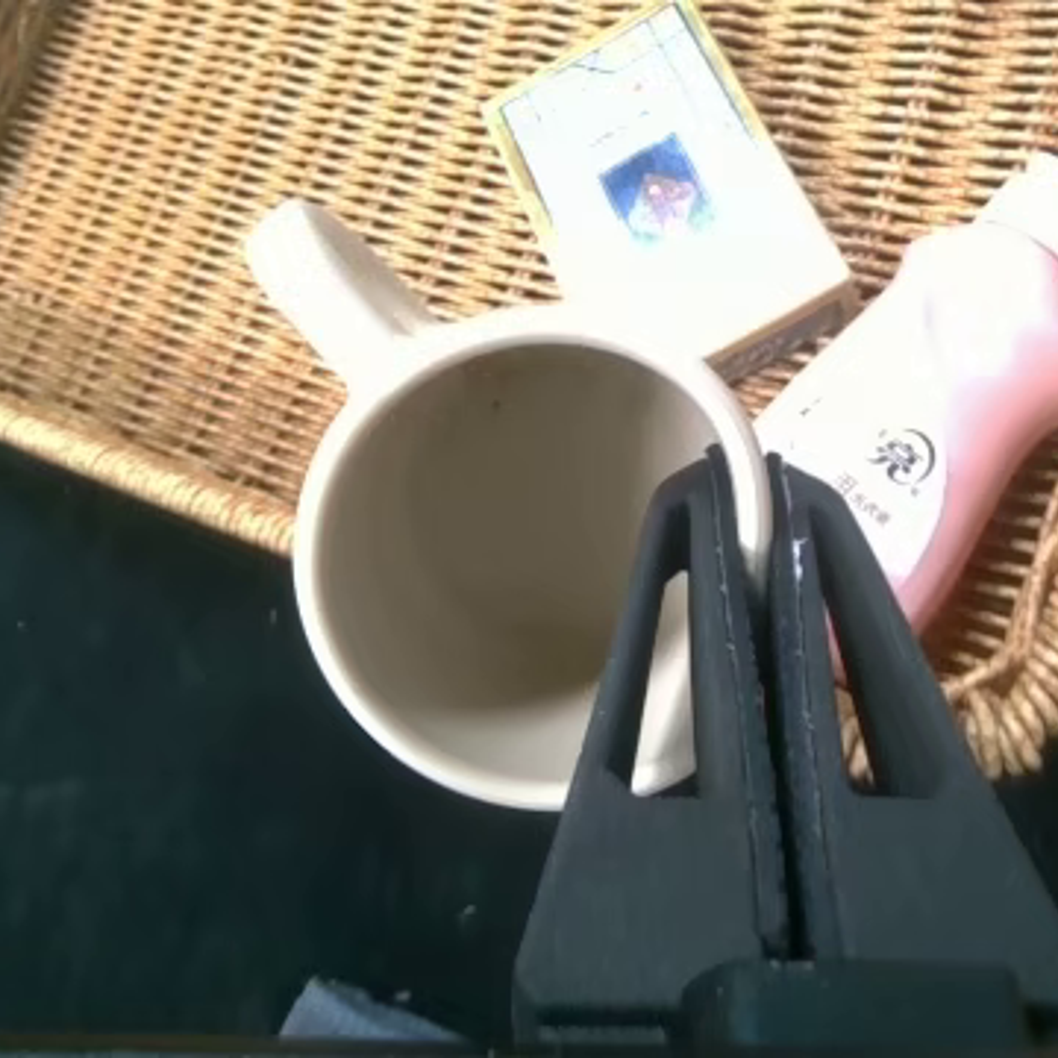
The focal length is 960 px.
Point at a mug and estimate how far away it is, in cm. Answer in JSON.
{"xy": [515, 427], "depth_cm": 13.1}
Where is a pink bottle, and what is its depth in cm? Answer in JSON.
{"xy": [915, 412], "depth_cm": 17.9}
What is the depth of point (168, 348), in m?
0.282
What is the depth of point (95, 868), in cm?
26.1
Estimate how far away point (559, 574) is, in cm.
14.1
